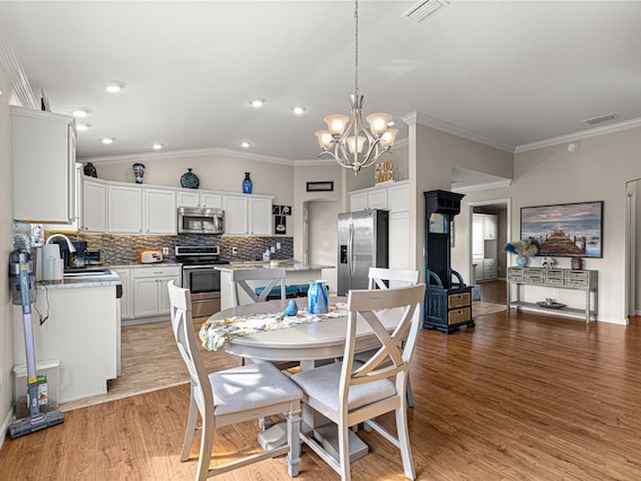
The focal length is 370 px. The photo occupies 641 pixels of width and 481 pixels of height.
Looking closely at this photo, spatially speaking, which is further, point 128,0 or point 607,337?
point 607,337

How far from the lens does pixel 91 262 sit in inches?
209

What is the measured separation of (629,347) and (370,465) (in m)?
3.88

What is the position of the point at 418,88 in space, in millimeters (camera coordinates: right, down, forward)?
(1076, -1672, 4041)

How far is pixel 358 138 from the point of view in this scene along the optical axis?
2.76 metres

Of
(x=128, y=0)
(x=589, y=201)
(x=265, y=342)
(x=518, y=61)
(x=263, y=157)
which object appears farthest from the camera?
(x=263, y=157)

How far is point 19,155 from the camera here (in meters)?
2.65

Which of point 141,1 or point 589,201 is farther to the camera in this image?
point 589,201

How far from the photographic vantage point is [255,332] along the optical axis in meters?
1.99

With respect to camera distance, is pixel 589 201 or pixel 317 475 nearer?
pixel 317 475

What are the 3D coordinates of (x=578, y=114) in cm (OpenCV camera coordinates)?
(341, -166, 483)

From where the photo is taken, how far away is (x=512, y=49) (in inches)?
126

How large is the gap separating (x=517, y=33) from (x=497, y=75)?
2.47 feet

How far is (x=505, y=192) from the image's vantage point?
6.71m

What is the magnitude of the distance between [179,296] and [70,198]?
1803 mm

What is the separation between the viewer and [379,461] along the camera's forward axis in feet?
6.74

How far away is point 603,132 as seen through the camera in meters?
5.43

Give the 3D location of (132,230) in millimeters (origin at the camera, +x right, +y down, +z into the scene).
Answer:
(-2861, -146, 5629)

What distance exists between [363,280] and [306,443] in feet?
12.9

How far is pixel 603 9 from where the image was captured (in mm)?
2684

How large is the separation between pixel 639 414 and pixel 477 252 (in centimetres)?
846

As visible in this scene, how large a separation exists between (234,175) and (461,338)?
15.1ft

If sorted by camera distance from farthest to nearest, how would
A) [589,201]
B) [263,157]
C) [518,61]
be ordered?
1. [263,157]
2. [589,201]
3. [518,61]
